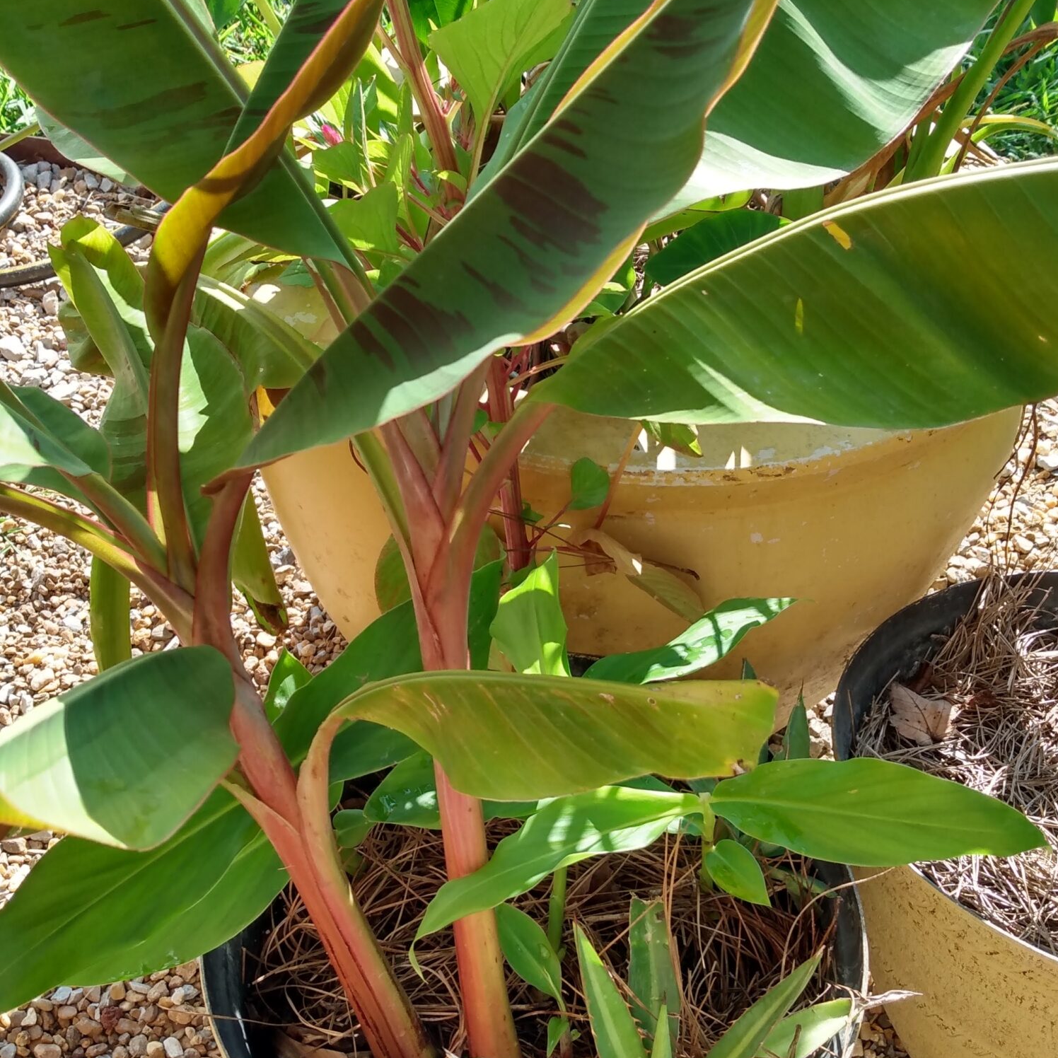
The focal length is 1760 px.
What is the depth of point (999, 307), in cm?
72.8
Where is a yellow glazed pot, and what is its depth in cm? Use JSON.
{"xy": [705, 529], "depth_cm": 106.7}
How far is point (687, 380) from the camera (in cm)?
76.3
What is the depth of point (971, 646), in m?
1.230
